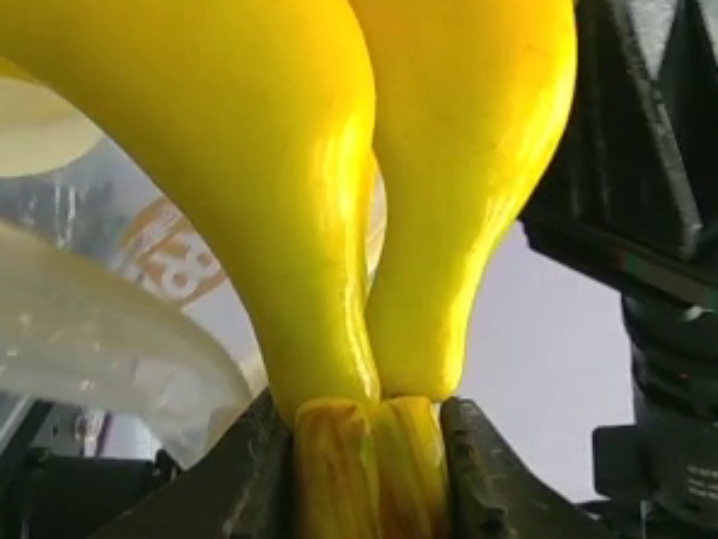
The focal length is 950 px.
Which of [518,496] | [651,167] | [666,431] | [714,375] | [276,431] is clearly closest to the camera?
[518,496]

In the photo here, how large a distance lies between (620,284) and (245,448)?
127 mm

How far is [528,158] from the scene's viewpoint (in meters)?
0.119

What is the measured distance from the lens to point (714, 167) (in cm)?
19.8

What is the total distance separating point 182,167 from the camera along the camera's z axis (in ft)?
0.363

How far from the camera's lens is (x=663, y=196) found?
0.618 ft

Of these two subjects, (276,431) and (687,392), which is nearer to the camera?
(276,431)

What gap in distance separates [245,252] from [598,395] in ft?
2.411

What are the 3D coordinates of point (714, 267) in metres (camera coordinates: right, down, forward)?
(0.072, 0.000, 0.190)

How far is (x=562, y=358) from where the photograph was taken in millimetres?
794

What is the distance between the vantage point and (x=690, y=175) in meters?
0.197

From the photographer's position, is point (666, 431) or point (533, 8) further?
point (666, 431)

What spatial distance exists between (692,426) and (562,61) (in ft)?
0.570

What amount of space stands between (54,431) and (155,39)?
0.432m

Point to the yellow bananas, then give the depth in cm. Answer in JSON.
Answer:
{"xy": [313, 27], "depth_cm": 10.8}

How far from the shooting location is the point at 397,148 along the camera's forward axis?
0.118 metres

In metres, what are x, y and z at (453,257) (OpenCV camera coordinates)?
(0.012, -0.001, 0.121)

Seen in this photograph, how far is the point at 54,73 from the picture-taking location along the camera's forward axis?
11.1 centimetres
